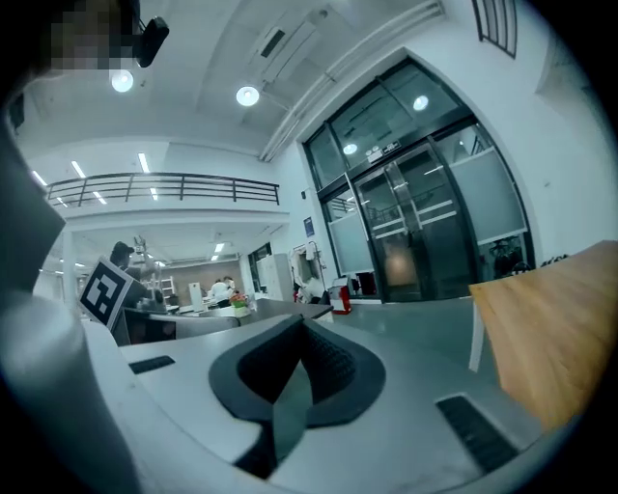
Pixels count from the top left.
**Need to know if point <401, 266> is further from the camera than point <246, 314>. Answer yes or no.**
Yes.

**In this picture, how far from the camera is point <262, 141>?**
3.91m.

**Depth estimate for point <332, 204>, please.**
3.22m.

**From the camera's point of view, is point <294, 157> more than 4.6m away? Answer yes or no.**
No.

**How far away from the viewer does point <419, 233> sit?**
1.94m.

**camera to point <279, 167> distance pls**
4.07m.

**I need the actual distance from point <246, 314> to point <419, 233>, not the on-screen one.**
2.52m.

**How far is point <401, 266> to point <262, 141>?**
5.00m.

